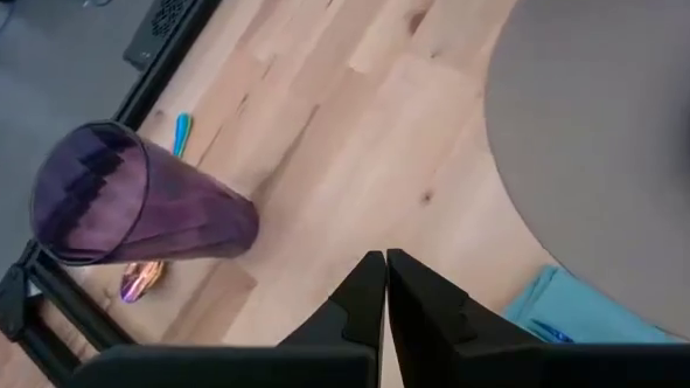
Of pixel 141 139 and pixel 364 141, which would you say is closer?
pixel 141 139

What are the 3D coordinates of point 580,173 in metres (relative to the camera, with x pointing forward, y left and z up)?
(0.303, -0.192, 0.017)

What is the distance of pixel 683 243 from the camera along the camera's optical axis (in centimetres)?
27.4

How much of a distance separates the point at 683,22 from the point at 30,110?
2.268m

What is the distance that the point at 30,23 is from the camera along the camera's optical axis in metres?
1.868

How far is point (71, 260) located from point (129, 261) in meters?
0.030

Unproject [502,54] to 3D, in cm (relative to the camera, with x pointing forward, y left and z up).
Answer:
(34.1, -14.3, 12.6)

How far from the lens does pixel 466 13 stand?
0.359 meters

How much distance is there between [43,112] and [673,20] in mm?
2180

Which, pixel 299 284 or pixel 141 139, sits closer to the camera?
pixel 141 139

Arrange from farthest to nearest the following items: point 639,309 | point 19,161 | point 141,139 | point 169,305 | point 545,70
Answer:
1. point 19,161
2. point 169,305
3. point 545,70
4. point 639,309
5. point 141,139

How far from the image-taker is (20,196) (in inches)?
65.49

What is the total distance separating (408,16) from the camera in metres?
0.375

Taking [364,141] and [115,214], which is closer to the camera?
[115,214]

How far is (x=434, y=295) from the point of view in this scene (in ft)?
0.241

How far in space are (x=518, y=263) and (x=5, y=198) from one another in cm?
216.2

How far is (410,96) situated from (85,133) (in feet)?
0.854

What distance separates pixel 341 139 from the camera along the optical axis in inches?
14.45

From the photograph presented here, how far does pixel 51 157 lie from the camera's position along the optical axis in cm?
23.9

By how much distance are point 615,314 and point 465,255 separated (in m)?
0.114

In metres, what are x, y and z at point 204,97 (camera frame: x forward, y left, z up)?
(0.423, 0.156, 0.107)

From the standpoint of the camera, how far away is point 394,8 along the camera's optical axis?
1.250 feet

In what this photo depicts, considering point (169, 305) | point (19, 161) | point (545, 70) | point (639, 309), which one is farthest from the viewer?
point (19, 161)
